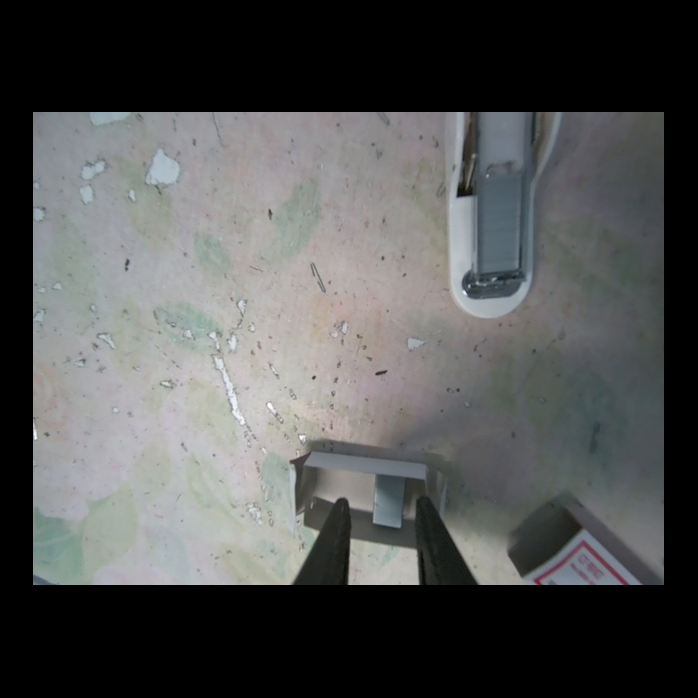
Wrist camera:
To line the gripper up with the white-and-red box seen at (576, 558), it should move 72mm to the right and 16mm down.
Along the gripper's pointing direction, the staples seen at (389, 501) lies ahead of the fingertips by 13mm.
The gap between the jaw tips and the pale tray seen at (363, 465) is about 22mm.
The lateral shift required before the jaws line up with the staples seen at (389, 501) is 5mm to the right.
